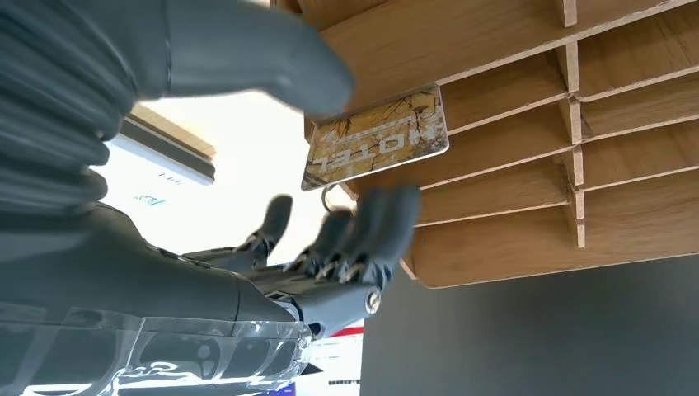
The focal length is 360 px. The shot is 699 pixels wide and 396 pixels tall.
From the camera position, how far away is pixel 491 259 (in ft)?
0.75

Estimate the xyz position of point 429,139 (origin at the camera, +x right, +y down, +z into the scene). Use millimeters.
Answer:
(27, -21, 116)

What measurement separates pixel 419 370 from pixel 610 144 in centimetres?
21.1

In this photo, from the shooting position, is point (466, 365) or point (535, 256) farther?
point (466, 365)

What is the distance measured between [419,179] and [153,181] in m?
0.24

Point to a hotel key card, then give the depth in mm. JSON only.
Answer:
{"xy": [375, 137], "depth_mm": 130}

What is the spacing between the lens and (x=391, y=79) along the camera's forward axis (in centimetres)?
14.2

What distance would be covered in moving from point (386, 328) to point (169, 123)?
24.9 centimetres

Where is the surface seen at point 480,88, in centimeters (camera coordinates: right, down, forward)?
(5.7, -5.0, 15.4)

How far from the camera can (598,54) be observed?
0.14 meters

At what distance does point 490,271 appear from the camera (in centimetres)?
22.8

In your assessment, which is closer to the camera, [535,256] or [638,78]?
[638,78]

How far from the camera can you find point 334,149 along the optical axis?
0.14 m

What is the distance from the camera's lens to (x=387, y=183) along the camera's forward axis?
0.19 metres

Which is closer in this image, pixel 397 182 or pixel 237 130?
pixel 397 182

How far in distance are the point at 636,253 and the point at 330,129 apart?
0.615 ft

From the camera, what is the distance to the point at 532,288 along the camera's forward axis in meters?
0.27

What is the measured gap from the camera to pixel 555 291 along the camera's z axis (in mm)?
263
